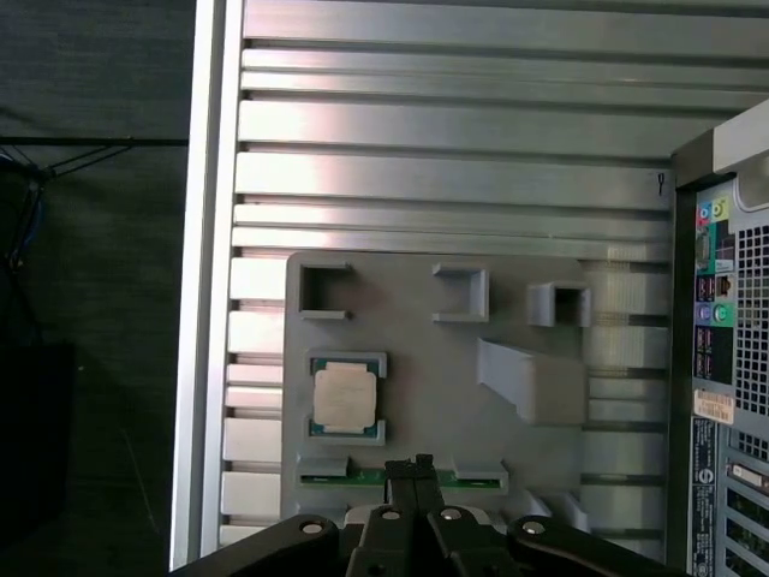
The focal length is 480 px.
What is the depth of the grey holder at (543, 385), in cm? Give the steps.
Physical size ≈ 2.9 cm
Edges: (523, 418), (537, 353)
Size in the image = √((537 − 523)² + (418 − 353)²) = 66 px
Distance from the camera = focal length × physical size ÷ size in the image = 480 × 2.9 ÷ 66 = 21.1 cm
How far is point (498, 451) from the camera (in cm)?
34.6
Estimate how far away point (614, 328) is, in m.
0.355
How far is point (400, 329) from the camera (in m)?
0.348
